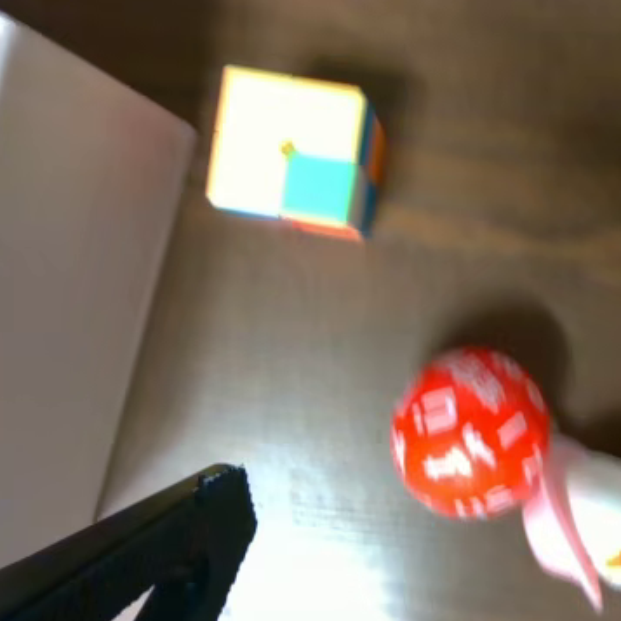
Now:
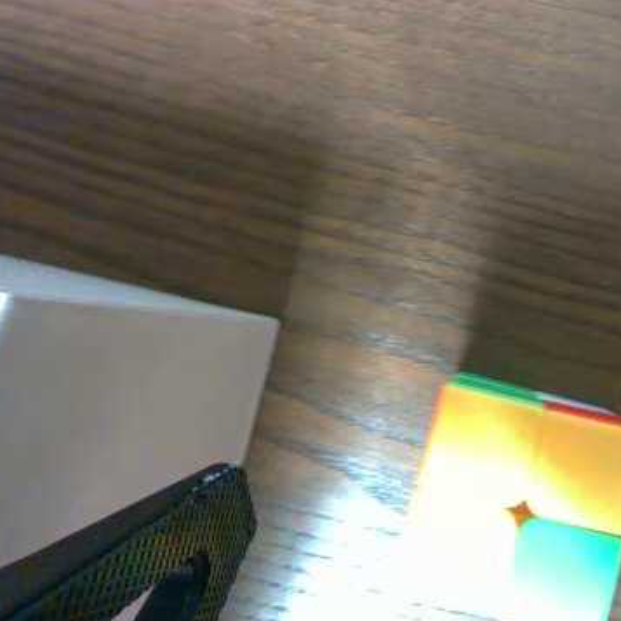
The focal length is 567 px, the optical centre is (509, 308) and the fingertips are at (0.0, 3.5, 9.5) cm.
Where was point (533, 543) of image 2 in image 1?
[296, 168]
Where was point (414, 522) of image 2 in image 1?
[221, 157]
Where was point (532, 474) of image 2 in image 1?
[293, 125]
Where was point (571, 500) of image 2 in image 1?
[319, 140]
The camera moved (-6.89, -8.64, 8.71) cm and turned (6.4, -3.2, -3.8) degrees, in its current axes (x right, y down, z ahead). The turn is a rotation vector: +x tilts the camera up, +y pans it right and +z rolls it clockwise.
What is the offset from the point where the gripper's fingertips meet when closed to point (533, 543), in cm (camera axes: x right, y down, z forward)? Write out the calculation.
Match in image 1: (296, 168)
Lens distortion: small
With the camera's turn undone = (296, 168) rotated by (-6.4, 3.2, 3.8) degrees = (343, 223)
Parallax in y = 223 − 543 = -320 px
Pixels from centre = 223 − 308 = -85 px
Depth = (focal length × move down − pixels from centre × move ahead) ÷ parallax = (567 × (-8.64) − (-85) × 8.71) ÷ (-320) = (-4898.88 − (-740.35)) ÷ (-320) = -4158.53 ÷ (-320) = 13.0 cm
Right of the camera = (x − centre x) × depth ÷ focal length = (533 − 509) × 13.0 ÷ 567 = 0.6 cm
Down from the camera = (y − centre y) × depth ÷ focal length = (543 − 308) × 13.0 ÷ 567 = 5.4 cm
Offset = (right, down, depth) − fingertips = (0.6, 5.4, 13.0) − (0.0, 3.5, 9.5) = (0.6, 1.9, 3.5) cm
If I closed now, would that point be between the fingertips? no
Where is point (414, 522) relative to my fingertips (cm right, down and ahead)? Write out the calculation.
Match in image 1: (221, 157)
Lens distortion: small
With the camera's turn undone = (221, 157) rotated by (-6.4, 3.2, 3.8) degrees = (274, 209)
Parallax in y = 209 − 522 = -313 px
Pixels from centre = 209 − 308 = -99 px
Depth = (focal length × move down − pixels from centre × move ahead) ÷ parallax = (567 × (-8.64) − (-99) × 8.71) ÷ (-313) = (-4898.88 − (-862.29)) ÷ (-313) = -4036.59 ÷ (-313) = 12.9 cm
Right of the camera = (x − centre x) × depth ÷ focal length = (414 − 509) × 12.9 ÷ 567 = -2.2 cm
Down from the camera = (y − centre y) × depth ÷ focal length = (522 − 308) × 12.9 ÷ 567 = 4.9 cm
Offset = (right, down, depth) − fingertips = (-2.2, 4.9, 12.9) − (0.0, 3.5, 9.5) = (-2.2, 1.4, 3.4) cm
If I closed now, would that point be between the fingertips? no
